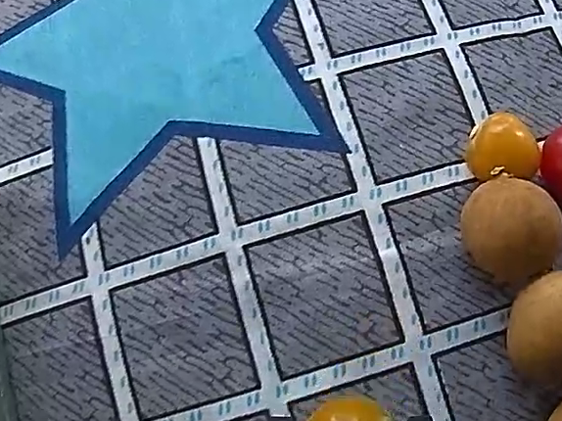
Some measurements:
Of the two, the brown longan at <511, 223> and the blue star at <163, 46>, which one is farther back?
Depth comparison of the brown longan at <511, 223> and the blue star at <163, 46>: the farther is the blue star.
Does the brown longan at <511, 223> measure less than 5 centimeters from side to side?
Yes.
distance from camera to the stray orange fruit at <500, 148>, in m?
The stray orange fruit at <500, 148> appears at a camera distance of 0.154 meters.
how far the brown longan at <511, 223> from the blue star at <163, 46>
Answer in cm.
Taking depth into account, the brown longan at <511, 223> and the blue star at <163, 46> are 11.9 centimeters apart.
